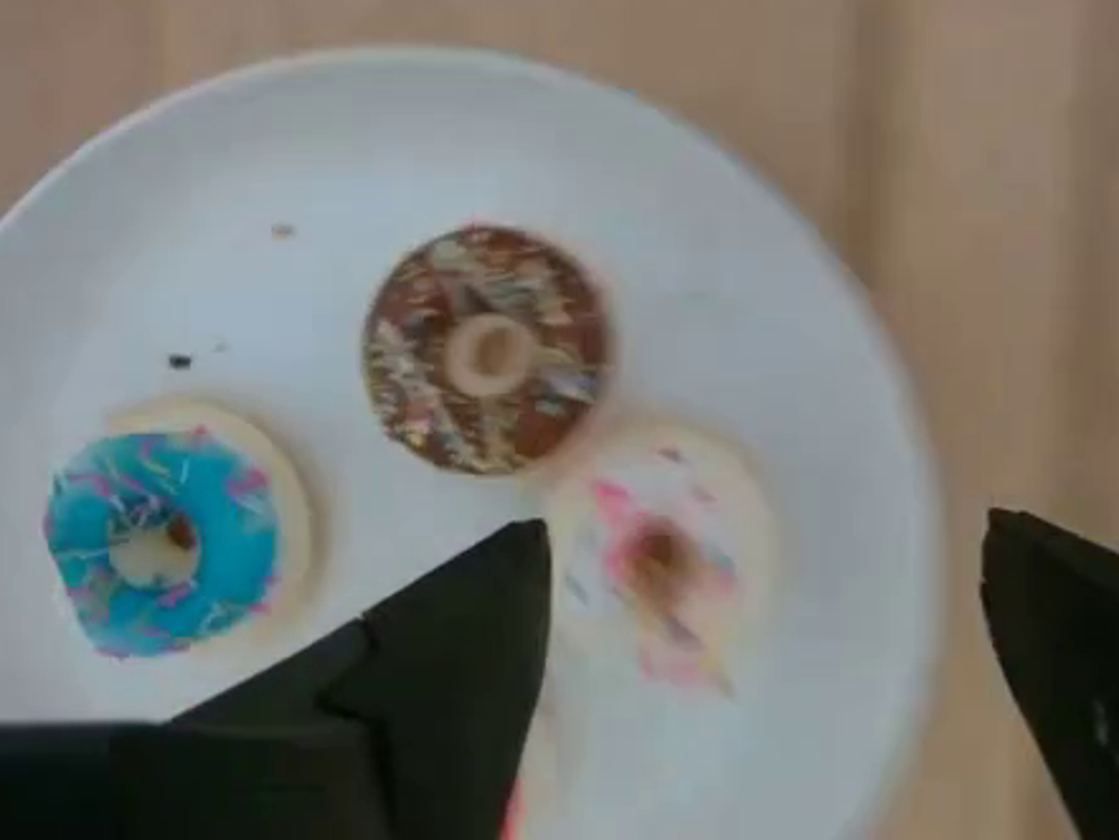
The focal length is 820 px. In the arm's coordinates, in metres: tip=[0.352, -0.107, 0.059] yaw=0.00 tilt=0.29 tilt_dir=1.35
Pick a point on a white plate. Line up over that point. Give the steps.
White plate: at (19, 336)
Spot straight below the gripper: (715, 463)
Error right in the image ~ -0.137 m
Error up in the image ~ 0.026 m
Image right, in the arm's axes = (cos(yaw), sin(yaw)) = (cos(0.00), sin(0.00)) = (1.000, 0.000)
Image up, in the arm's axes = (-sin(yaw), cos(yaw)) = (0.000, 1.000)
Move = error right * image right + error up * image up = -0.137 * (1.000, 0.000) + 0.026 * (0.000, 1.000) = (-0.137, 0.026) m
Target = tip + move = (0.352, -0.107) + (-0.137, 0.026) = (0.215, -0.081) m
Distance to move = sqrt((-0.137)**2 + 0.026**2) = 0.139 m
Lined up before moving (within 0.02 m)? 0.139 >= 0.02, so no
